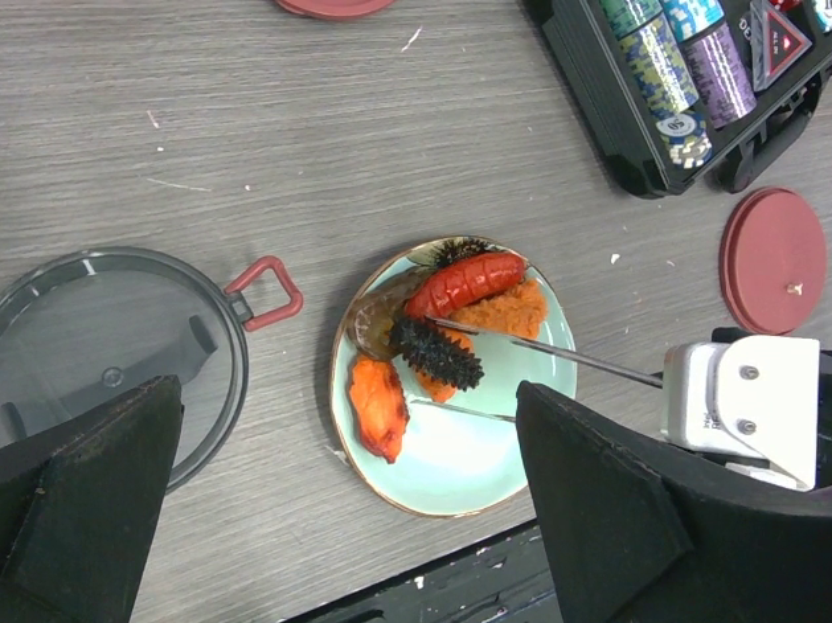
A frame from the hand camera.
How far from the camera would you say the pale green plate is? Report lengths in cm. Round it. Say it as you would aloud.
forty-two centimetres
Any idea how wide the red sausage is? Report lengths in cm. Round it. Say it as you would aloud.
three centimetres
Work out how far the red lid at (771, 251) is from the camera's viewpoint. Report lengths in cm. Round it. Say it as you would aloud.
fifty-three centimetres
Any idea how far the red sausage at (479, 277) is from the red lid at (771, 251)? Report lengths in cm. Round it. Say it as you would aloud.
thirty-five centimetres
